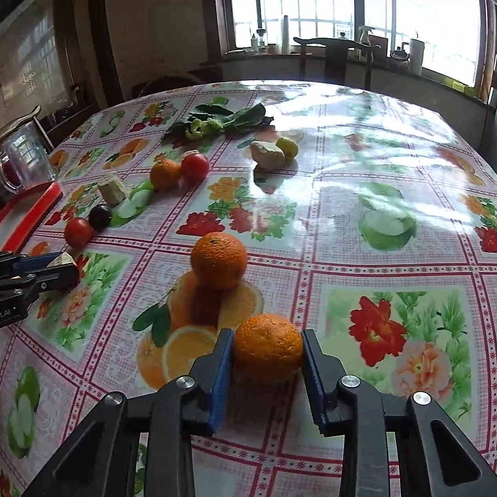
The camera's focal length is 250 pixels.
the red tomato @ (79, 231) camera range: 18.1 cm
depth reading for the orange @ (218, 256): 13.9 cm
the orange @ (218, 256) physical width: 3.5 cm
